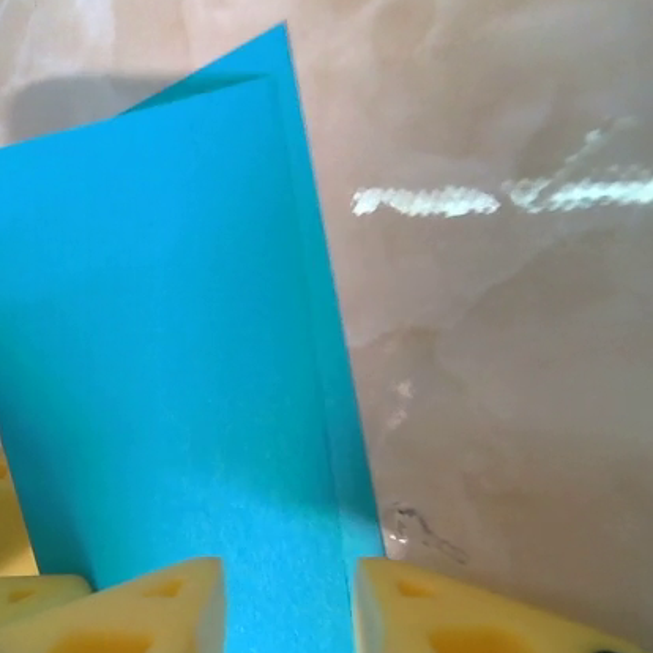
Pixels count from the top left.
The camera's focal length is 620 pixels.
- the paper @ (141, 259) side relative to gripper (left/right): left
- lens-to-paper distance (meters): 0.106
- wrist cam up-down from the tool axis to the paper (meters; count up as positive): 0.040
